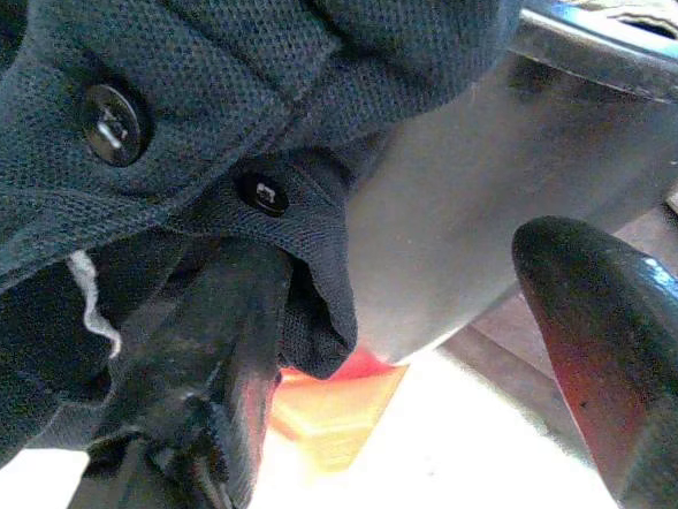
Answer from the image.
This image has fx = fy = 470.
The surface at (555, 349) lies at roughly 3.3 inches from the camera.
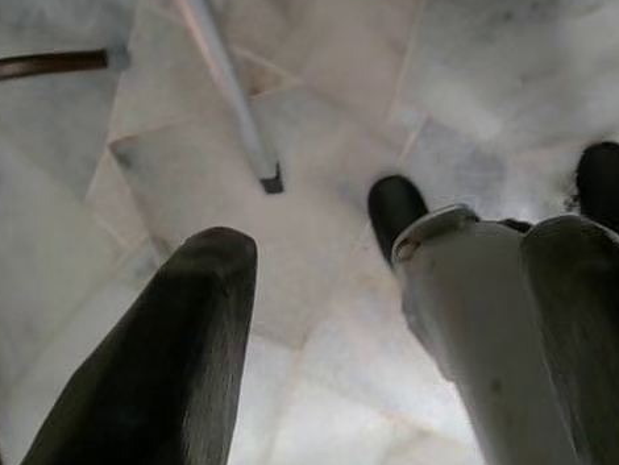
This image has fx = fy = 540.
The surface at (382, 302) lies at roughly 25.2 inches from the camera.
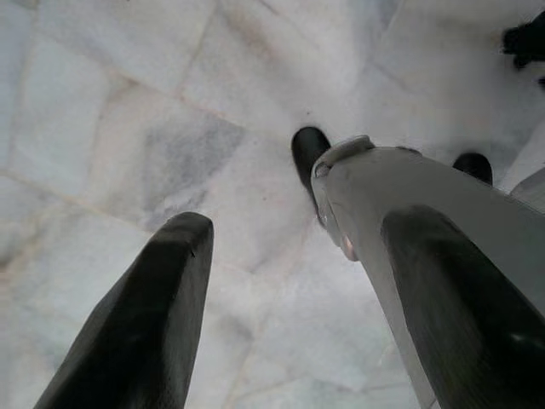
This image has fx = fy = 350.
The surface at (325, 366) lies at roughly 26.9 inches from the camera.
